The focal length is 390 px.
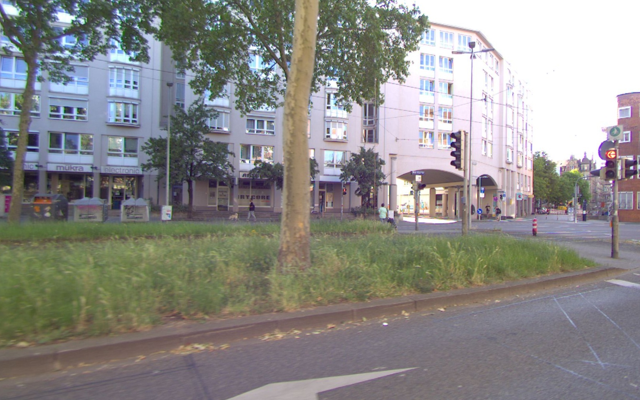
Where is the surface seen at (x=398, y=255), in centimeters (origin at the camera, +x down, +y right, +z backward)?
(110, 164, -794)

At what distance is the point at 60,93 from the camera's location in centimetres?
3178

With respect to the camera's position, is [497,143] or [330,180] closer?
[330,180]

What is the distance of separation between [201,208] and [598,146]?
1182 inches

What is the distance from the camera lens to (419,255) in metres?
7.02

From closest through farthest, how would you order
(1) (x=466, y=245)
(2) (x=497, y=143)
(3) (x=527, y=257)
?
(3) (x=527, y=257), (1) (x=466, y=245), (2) (x=497, y=143)

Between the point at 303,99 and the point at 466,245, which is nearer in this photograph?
the point at 303,99

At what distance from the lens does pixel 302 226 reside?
616 cm

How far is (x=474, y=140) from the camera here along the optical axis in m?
43.2

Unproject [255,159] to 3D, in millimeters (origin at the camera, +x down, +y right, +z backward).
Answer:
(-3042, -5006, -30464)

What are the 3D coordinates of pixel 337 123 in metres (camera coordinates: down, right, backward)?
(-7.18, 1.68, -37.42)

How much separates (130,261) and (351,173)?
28.7 metres

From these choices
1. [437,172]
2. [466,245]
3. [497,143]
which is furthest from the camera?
[497,143]

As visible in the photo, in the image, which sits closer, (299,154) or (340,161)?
(299,154)

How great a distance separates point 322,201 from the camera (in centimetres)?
4030

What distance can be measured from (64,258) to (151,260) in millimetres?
1203

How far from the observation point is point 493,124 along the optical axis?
160 ft

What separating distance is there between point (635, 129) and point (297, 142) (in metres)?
64.3

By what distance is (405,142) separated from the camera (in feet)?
132

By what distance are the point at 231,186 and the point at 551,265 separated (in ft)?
108

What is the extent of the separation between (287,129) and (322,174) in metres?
31.3

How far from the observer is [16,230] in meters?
12.3

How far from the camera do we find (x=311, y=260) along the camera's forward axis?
22.4ft
